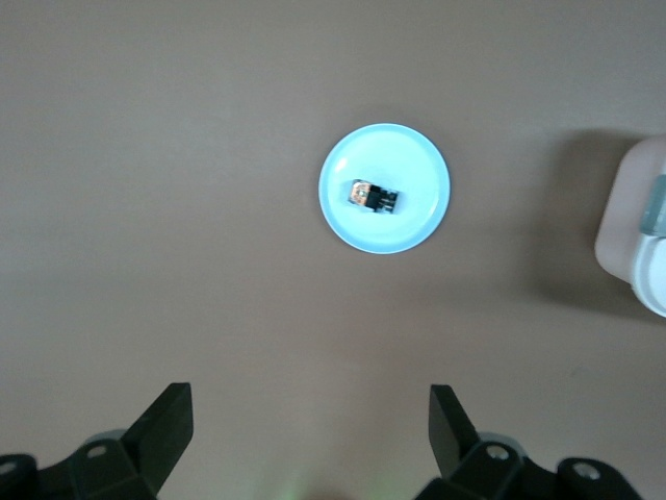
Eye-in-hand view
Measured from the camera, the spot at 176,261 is 65 cm away.
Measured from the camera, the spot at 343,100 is 58 cm away.
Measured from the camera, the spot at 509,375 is 64 cm away.
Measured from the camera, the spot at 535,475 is 10 cm away.
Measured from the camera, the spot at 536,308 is 61 cm away.
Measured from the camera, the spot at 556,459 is 66 cm away.
